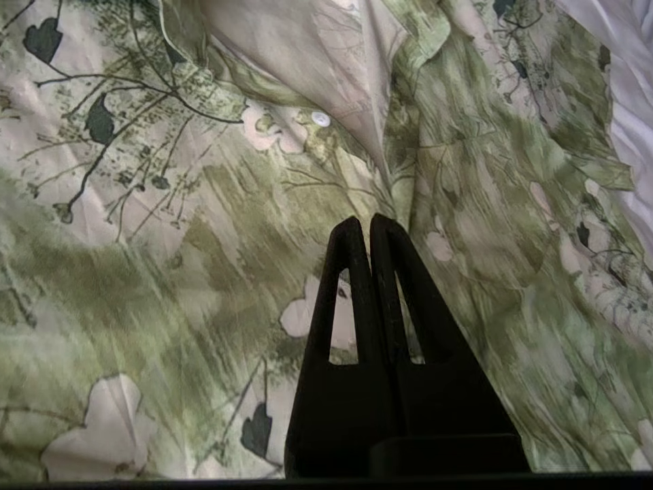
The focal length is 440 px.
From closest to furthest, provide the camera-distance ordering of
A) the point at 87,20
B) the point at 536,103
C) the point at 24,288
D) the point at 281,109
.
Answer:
1. the point at 24,288
2. the point at 87,20
3. the point at 281,109
4. the point at 536,103

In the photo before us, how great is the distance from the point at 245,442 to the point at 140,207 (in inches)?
4.88

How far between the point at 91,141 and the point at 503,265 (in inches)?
10.84

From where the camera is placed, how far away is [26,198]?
19.3 cm

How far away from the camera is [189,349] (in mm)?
209

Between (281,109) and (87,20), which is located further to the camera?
(281,109)

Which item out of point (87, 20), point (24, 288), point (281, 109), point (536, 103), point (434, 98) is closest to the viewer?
point (24, 288)

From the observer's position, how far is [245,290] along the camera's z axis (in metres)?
0.231

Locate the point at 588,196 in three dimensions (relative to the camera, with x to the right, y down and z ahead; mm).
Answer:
(237, -44, 402)

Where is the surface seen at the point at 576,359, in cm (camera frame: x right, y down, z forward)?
(19.5, 9.0, 34.4)

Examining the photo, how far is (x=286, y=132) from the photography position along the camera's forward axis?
266 millimetres

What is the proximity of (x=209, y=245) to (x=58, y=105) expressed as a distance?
9.6cm

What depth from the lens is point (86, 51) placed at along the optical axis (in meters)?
0.221

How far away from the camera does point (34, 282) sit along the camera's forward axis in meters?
0.186

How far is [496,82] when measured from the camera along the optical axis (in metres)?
0.381

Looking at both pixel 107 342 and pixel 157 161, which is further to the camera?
pixel 157 161

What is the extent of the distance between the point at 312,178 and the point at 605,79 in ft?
1.289

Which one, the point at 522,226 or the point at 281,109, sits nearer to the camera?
the point at 281,109

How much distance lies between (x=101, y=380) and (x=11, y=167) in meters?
0.101

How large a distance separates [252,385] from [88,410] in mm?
71

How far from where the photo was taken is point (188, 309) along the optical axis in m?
0.214

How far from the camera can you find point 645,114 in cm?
49.7

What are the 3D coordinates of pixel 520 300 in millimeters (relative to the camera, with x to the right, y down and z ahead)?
(143, 42, 329)
